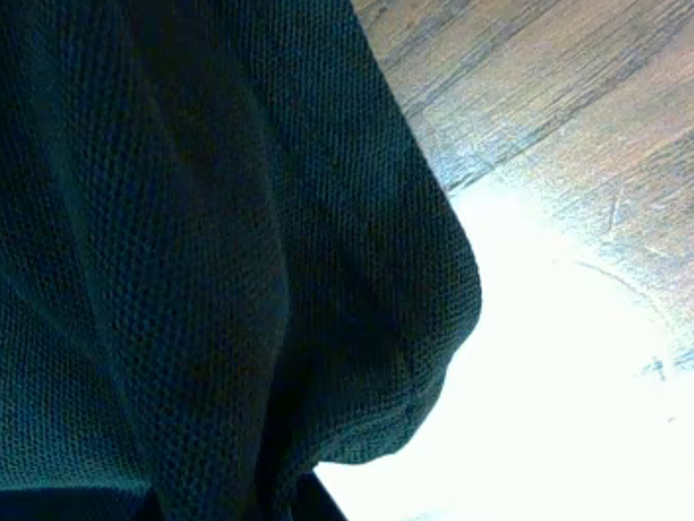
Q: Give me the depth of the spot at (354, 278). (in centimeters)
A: 11 cm
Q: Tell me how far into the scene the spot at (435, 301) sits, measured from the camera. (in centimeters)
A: 11 cm
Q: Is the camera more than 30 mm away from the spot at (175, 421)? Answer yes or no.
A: yes
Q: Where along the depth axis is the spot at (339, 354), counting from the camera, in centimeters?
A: 10 cm
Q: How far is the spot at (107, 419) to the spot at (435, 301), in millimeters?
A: 59 mm
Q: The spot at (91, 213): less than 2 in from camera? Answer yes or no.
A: no
